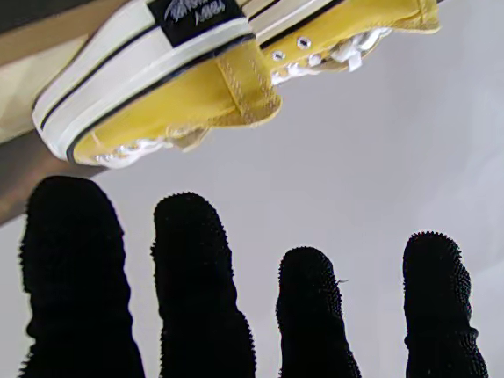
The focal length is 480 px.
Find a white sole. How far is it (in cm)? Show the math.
Location: (144, 47)
Endpoints: (106, 22), (152, 89)
Apparent size = √((152 - 106)² + (89 - 22)²) = 81 px
Physical size ≈ 3.8 cm
Depth = focal length · physical size / apparent size = 480 · 3.8 / 81 = 22.5 cm
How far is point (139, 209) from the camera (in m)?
0.439
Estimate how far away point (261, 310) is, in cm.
48.1
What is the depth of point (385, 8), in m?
0.268
